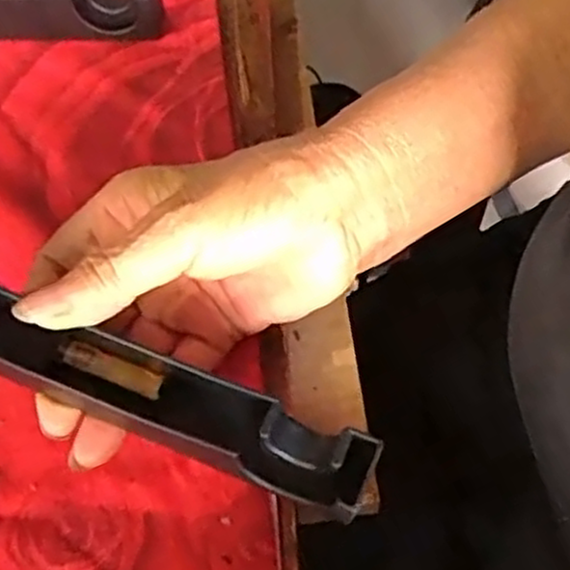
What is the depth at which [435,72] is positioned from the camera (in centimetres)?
30.4

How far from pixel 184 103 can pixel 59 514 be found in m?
0.21

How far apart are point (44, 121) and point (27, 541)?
8.23 inches

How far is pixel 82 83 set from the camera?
40.8cm

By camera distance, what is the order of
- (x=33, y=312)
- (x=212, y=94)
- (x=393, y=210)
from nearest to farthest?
(x=33, y=312) → (x=393, y=210) → (x=212, y=94)

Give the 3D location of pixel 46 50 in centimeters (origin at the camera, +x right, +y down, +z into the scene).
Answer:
(-12.9, -12.8, 42.2)

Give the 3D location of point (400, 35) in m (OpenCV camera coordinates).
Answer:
(0.194, -0.416, 1.257)

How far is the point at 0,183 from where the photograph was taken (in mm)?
373

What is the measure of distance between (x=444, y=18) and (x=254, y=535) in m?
1.16

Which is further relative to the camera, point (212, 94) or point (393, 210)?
point (212, 94)

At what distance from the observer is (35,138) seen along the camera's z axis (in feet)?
1.29

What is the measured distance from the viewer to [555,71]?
1.048 ft

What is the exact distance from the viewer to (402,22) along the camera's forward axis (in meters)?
1.26

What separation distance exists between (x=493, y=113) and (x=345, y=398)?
0.443ft

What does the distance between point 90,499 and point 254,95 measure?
0.699 ft

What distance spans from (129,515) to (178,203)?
0.397 feet

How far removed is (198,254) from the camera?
26.1 centimetres

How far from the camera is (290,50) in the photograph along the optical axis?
0.43 metres

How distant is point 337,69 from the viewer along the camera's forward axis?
3.987ft

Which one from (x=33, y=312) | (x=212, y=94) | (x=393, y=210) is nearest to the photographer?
(x=33, y=312)

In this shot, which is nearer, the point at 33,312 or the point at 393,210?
the point at 33,312

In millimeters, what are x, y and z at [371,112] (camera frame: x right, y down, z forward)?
(33, -66, 290)
